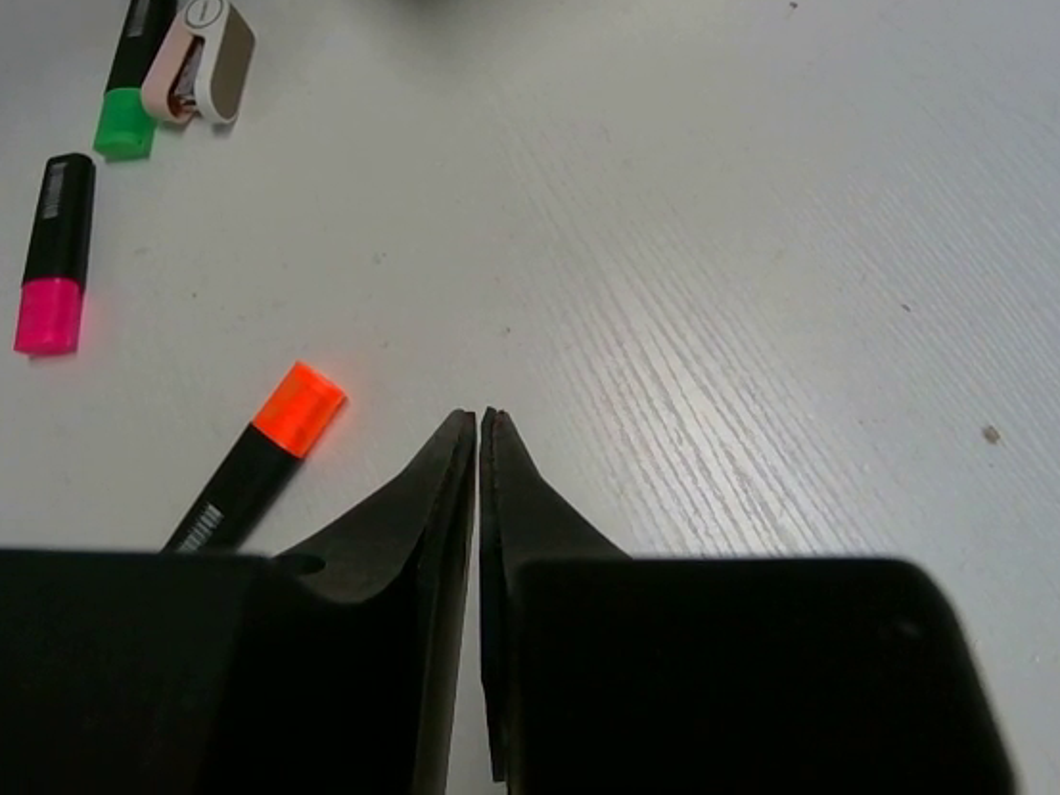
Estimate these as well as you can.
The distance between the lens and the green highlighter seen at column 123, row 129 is 37 cm.
